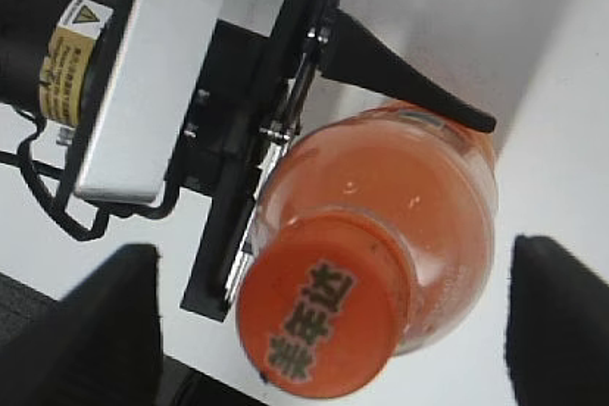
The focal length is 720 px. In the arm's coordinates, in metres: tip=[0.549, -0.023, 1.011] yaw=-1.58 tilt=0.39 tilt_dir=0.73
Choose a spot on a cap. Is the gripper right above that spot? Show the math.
Cap: at (322, 322)
Going straight down, the gripper lands at: (335, 296)
Gap right in the image ~ -0.003 m
Gap up in the image ~ -0.004 m
Image right, in the arm's axes = (cos(yaw), sin(yaw)) = (cos(-1.58), sin(-1.58)) = (-0.009, -1.000)
Image up, in the arm's axes = (-sin(yaw), cos(yaw)) = (1.000, -0.009)
Move = gap right * image right + gap up * image up = -0.003 * (-0.009, -1.000) + (-0.004) * (1.000, -0.009) = (-0.004, 0.003) m
Goal = tip + move = (0.549, -0.023) + (-0.004, 0.003) = (0.545, -0.020) m
Length of the move = sqrt((-0.004)**2 + 0.003**2) = 0.005 m
Lined up (within 0.02 m)? 0.005 < 0.02, so yes
